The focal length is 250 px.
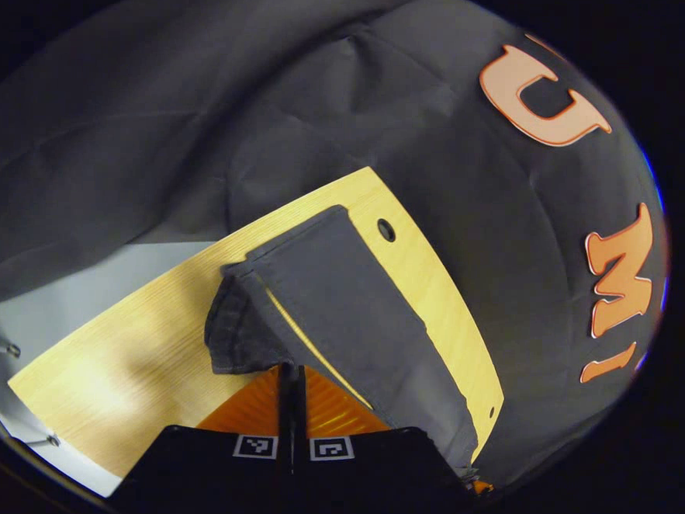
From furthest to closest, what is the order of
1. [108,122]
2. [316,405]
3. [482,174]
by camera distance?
[482,174]
[108,122]
[316,405]

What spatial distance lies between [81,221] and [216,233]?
1.794ft

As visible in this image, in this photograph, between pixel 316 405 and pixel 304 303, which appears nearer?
pixel 316 405

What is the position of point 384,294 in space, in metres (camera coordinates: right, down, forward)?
(0.065, 0.064, 0.372)

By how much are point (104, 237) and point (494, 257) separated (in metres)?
1.09

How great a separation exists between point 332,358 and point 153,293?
0.21 meters

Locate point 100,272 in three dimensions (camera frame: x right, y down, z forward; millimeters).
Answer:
(-886, 61, 591)

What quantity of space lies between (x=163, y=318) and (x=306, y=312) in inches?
6.03

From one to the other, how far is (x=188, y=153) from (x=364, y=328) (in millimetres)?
599

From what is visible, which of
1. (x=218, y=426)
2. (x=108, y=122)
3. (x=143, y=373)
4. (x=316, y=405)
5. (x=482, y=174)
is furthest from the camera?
(x=482, y=174)

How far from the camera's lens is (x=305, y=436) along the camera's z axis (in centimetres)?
6.8

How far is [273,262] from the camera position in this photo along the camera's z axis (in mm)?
270

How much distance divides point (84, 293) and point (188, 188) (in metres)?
0.62

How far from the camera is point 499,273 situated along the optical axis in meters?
0.52

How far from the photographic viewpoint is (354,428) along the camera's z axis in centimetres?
7.5

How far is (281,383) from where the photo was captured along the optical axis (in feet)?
0.37

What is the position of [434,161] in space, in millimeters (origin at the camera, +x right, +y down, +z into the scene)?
(208, -231, 482)

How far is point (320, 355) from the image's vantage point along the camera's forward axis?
25.4cm

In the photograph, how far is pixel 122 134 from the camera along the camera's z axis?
28.9cm

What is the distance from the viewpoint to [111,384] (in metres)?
0.11

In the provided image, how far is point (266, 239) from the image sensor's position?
279 millimetres

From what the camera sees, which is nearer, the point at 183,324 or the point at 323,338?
the point at 183,324
